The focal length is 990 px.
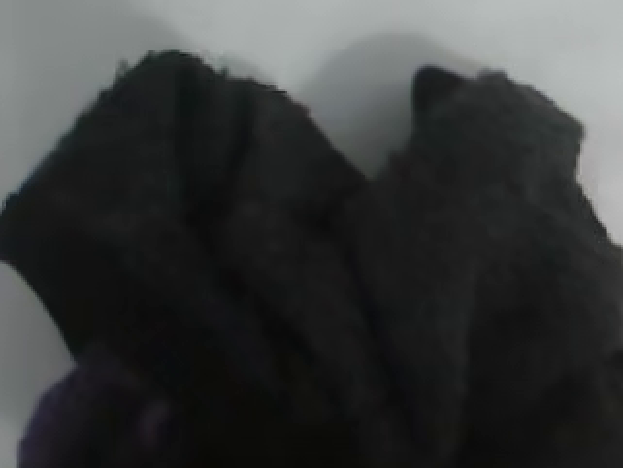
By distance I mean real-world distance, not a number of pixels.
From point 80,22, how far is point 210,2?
19 mm

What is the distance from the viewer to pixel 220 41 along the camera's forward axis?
0.15 metres

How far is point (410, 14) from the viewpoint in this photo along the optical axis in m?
0.15

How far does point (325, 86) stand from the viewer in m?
0.15

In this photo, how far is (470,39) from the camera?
14.5 centimetres

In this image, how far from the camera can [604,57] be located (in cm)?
14.4

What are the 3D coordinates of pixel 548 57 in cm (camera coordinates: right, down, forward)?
(3.5, -2.6, 14.5)

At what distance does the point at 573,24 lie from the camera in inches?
5.69

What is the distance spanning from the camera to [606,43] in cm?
14.4

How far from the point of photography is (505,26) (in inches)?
5.70

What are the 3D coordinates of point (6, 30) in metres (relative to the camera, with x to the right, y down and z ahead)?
(-0.044, -0.030, 0.148)

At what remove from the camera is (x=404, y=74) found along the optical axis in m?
0.15

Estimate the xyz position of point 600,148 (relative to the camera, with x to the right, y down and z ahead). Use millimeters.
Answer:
(42, -13, 145)
